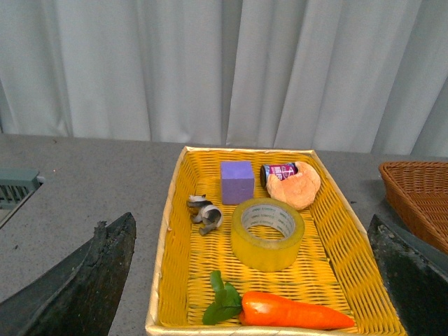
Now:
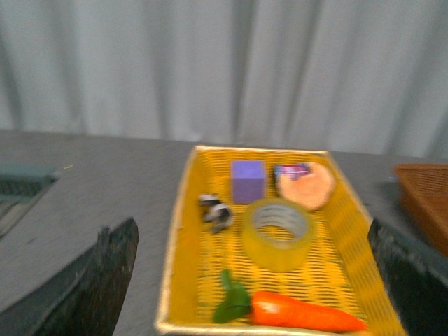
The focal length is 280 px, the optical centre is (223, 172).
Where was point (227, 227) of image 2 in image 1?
[217, 228]
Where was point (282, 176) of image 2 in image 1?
[270, 175]
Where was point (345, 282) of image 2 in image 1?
[333, 279]
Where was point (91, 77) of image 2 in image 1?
[76, 78]
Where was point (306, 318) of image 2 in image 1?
[296, 316]
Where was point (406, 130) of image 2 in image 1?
[391, 129]
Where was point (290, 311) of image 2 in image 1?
[279, 310]
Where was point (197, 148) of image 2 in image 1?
[186, 149]
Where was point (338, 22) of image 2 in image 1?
[323, 23]
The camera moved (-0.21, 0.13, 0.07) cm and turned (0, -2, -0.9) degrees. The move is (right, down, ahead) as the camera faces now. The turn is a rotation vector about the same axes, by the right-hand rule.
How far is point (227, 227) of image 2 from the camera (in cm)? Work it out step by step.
Same point in image 1: (217, 228)
Lens distortion: small
Without the rotation = (217, 228) rotated by (0, 2, 0.9) degrees = (226, 228)
Shift in x = 226 − 227 = -1 px, too small to triangulate
Estimated depth ≈ 47.5 cm
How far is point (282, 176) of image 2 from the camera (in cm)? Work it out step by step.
Same point in image 1: (270, 175)
Lens distortion: small
Without the rotation = (270, 175) rotated by (0, 2, 0.9) degrees = (280, 176)
Shift in x = 280 − 282 = -2 px, too small to triangulate
Estimated depth ≈ 52.9 cm
